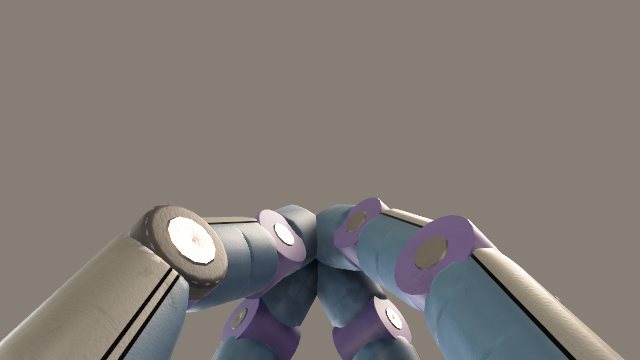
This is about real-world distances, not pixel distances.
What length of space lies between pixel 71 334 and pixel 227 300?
0.168ft

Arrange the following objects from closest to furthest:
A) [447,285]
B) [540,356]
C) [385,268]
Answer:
[540,356]
[447,285]
[385,268]

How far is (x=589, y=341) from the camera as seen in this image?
0.208ft

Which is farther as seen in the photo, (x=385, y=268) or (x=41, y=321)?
(x=385, y=268)

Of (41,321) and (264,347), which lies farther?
(264,347)

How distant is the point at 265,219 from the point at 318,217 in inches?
1.21

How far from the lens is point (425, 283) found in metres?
0.09

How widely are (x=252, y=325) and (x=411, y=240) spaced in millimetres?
66

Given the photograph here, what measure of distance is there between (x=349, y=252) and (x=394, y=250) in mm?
25

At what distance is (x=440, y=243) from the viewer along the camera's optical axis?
0.322ft

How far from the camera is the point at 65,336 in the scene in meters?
0.06

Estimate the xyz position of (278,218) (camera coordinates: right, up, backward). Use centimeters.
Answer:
(-1.3, -1.2, -14.1)

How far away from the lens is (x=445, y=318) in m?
0.08

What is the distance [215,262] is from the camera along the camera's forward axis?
10.0cm

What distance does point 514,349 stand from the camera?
67mm

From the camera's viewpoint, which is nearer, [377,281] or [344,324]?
[377,281]

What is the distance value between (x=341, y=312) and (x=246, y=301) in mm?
34

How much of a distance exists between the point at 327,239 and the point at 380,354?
0.04 metres

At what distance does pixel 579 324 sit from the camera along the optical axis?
0.223ft

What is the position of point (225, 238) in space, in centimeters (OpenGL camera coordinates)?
(-2.3, -1.4, -11.0)

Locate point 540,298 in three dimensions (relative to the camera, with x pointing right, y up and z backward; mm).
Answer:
(36, -19, -74)

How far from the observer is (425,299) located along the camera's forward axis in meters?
0.09

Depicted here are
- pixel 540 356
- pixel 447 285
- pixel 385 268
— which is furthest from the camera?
pixel 385 268
